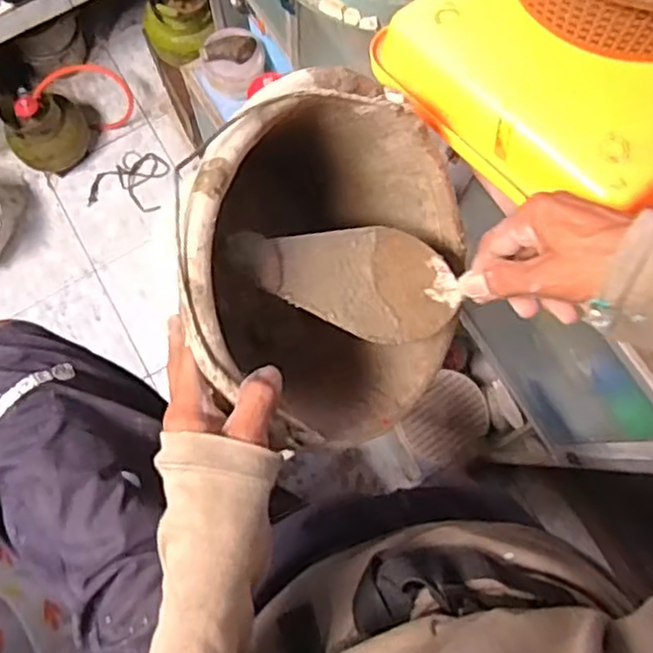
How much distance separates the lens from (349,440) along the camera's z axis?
47.4cm

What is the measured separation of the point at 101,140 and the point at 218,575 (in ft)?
7.570

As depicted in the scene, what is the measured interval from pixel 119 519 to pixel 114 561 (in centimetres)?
2.8

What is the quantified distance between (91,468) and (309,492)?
406 mm

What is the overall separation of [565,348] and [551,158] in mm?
283

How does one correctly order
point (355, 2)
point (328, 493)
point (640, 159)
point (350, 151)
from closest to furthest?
point (640, 159), point (350, 151), point (355, 2), point (328, 493)

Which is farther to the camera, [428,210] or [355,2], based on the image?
[355,2]

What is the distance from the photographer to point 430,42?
51.7 centimetres

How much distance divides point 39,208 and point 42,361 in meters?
1.996

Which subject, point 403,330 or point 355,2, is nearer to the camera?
point 403,330

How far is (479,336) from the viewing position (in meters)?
0.925

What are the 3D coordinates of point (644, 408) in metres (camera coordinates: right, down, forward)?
(0.283, 0.067, 0.636)

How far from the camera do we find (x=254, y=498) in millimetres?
377

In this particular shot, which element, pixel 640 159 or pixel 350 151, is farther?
pixel 350 151

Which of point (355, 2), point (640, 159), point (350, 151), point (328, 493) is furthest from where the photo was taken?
point (328, 493)

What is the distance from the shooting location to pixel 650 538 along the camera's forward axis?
191.9 cm

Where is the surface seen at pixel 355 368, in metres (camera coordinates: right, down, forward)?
(0.024, 0.033, 0.611)

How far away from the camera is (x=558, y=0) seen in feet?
1.541

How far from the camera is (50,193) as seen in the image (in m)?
2.346

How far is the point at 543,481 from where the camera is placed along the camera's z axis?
2088mm

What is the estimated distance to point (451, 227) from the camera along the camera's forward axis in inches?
21.18

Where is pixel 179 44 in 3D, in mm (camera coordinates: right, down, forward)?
(-419, -806, 1817)

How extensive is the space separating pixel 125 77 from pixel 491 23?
2215mm
